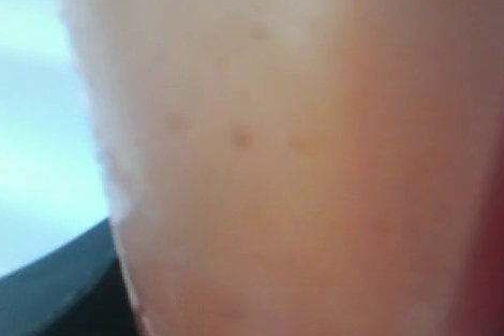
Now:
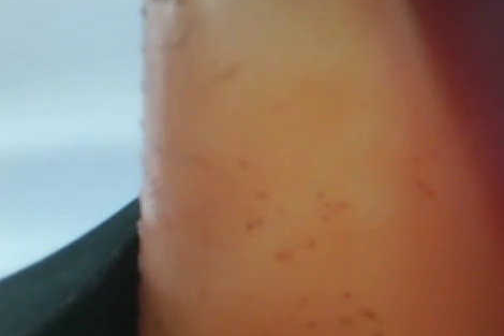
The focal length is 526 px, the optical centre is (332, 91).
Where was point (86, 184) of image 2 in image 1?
[51, 94]
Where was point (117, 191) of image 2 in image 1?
[80, 111]
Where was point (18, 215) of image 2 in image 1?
out of view
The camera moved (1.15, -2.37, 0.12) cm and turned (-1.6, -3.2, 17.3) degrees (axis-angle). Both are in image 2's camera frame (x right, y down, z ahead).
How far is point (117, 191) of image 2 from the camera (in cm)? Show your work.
In image 1: (80, 111)
Lens distortion: small
Without the rotation = (80, 111) rotated by (1.6, 3.2, -17.3) degrees = (130, 164)
Shift in y = 164 - 191 = -27 px
Pixels from centre = 164 - 91 = 73 px
Depth = (focal length × move down - pixels from centre × move ahead) / shift = (526 × (-2.37) - 73 × 0.12) / (-27) = (-1246.62 - 8.76) / (-27) = -1255.38 / (-27) = 46.5 cm
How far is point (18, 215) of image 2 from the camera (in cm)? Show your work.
In image 1: out of view, so can't triangulate
Depth by eye ≈ 46.8 cm
